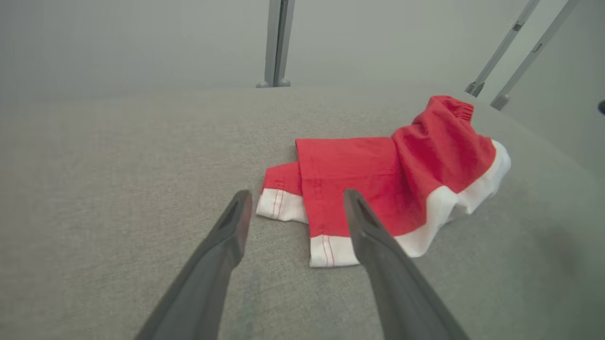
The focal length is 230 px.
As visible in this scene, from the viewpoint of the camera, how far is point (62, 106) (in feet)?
0.890

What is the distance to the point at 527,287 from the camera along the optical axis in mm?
212

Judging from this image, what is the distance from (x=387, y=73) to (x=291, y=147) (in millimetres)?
749

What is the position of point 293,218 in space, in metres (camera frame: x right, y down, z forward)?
(-0.008, 0.033, 0.198)

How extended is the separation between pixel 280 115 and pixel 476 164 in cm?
22.9

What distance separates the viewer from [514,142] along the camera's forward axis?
0.396 metres

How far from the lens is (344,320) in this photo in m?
0.161

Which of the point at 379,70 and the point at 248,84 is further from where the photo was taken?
the point at 379,70

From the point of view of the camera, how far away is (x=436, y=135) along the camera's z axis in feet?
0.758

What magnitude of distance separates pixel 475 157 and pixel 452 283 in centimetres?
11.4

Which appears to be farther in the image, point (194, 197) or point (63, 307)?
point (194, 197)

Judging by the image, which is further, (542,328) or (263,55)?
(263,55)

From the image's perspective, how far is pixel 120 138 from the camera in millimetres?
239

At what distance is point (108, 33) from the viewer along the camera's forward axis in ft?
1.478

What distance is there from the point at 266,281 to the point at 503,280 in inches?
8.64

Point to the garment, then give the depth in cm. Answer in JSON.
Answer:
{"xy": [401, 165], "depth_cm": 22.8}

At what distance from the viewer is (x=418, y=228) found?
187mm

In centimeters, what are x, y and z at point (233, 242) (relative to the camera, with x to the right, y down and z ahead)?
(-2.4, 2.1, 7.9)
